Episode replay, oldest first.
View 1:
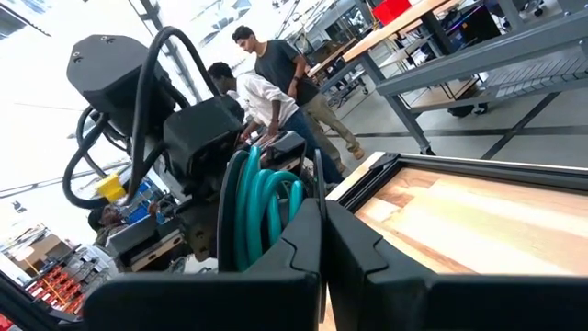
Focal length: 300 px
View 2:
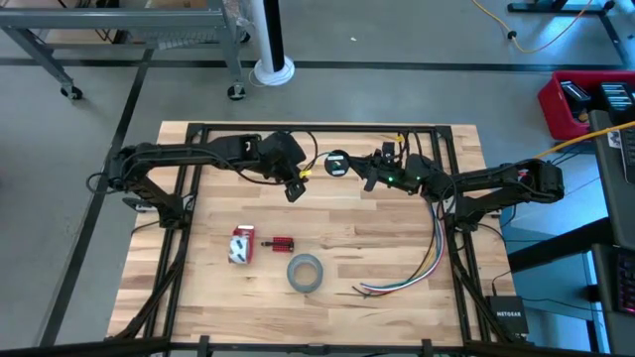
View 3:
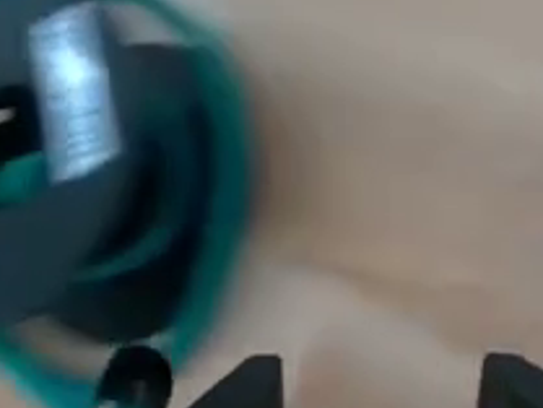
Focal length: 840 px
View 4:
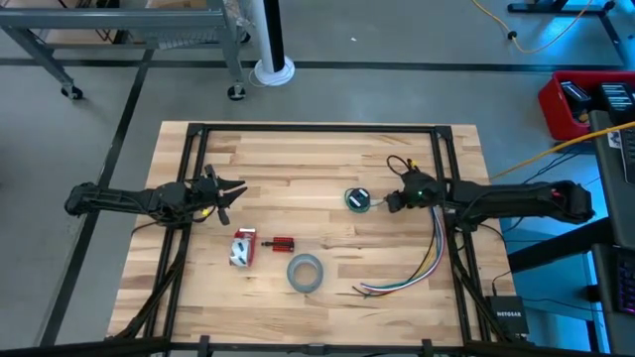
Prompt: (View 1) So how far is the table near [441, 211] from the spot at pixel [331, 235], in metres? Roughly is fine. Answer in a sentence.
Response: From the table near [441, 211] to the spot at pixel [331, 235] it is 0.4 meters.

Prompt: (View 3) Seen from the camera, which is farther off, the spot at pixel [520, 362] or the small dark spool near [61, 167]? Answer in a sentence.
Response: Comparing how far the spot at pixel [520, 362] and the small dark spool near [61, 167] are from the camera, the farther is the small dark spool near [61, 167].

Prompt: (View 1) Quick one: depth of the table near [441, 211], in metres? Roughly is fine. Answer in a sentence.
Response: The table near [441, 211] has a depth from the camera of 0.5 meters.

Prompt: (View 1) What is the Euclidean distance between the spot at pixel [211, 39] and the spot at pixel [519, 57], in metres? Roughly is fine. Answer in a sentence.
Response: A string stretched from the spot at pixel [211, 39] to the spot at pixel [519, 57] would measure 4.7 meters.

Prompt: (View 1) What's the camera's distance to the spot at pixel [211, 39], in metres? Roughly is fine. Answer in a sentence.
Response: The distance between the lens and the spot at pixel [211, 39] is 4.9 meters.

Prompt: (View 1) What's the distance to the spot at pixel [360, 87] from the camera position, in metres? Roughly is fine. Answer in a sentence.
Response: Along the camera's viewing axis, the spot at pixel [360, 87] is 5.6 meters out.

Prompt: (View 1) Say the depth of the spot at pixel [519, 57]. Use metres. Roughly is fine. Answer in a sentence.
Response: The z-distance from the camera to the spot at pixel [519, 57] is 1.1 meters.

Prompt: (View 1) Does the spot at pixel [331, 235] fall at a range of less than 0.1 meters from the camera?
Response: yep

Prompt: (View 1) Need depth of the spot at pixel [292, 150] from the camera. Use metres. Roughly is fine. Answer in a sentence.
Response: The picture puts the spot at pixel [292, 150] at a depth of 0.3 meters.

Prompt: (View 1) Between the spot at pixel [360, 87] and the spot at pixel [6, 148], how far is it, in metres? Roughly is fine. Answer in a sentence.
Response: distance from the spot at pixel [6, 148] to the spot at pixel [360, 87] is roughly 5.3 meters

